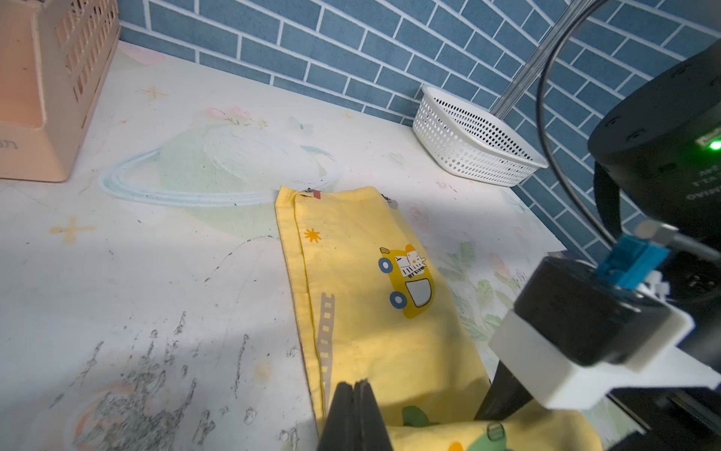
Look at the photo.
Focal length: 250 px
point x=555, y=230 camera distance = 66.4 cm.
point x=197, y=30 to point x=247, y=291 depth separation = 18.9 cm.
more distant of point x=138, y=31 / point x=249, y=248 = Point x=138, y=31.
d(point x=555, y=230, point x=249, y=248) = 76.3 cm.
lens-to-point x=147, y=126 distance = 27.9 cm.
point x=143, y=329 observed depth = 16.8 cm.
